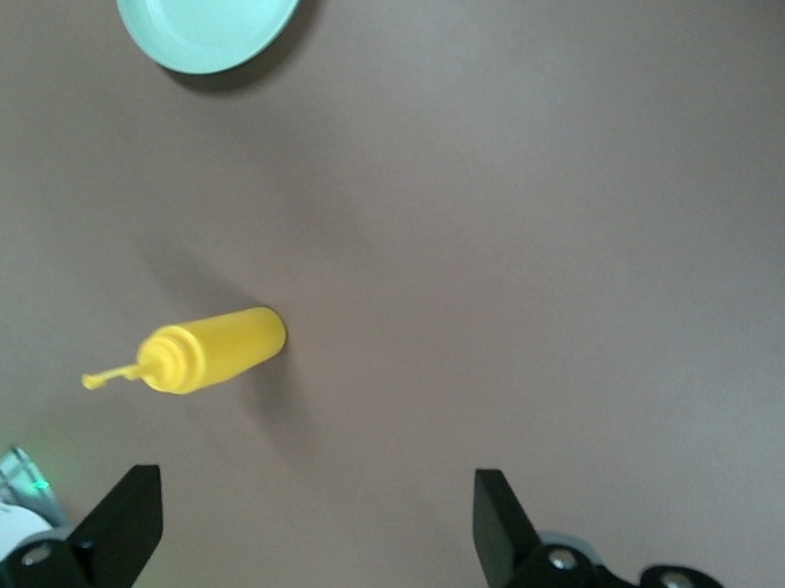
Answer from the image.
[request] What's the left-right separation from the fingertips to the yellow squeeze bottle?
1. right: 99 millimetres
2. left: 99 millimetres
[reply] 2.
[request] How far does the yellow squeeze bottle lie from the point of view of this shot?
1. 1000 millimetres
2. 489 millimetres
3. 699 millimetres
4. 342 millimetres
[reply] 4.
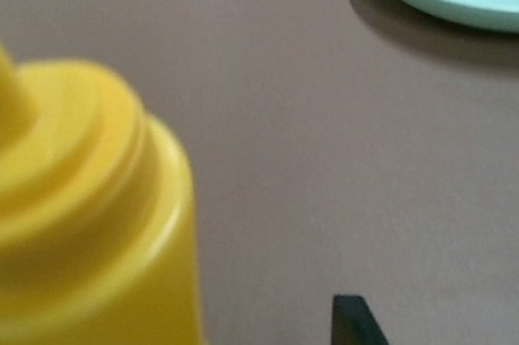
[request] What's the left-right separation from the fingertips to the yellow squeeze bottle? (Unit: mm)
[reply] left: 10 millimetres
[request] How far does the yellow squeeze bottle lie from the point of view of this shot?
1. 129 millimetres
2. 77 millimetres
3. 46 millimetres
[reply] 2.
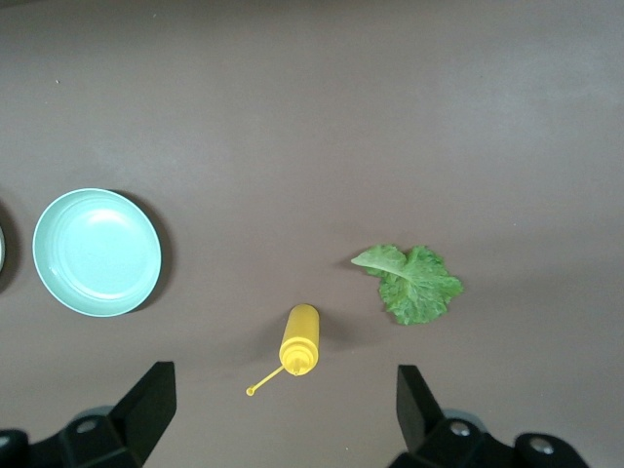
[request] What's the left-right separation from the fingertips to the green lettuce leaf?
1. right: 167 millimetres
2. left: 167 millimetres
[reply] 1.
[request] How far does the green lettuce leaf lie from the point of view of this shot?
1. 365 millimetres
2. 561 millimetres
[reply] 2.
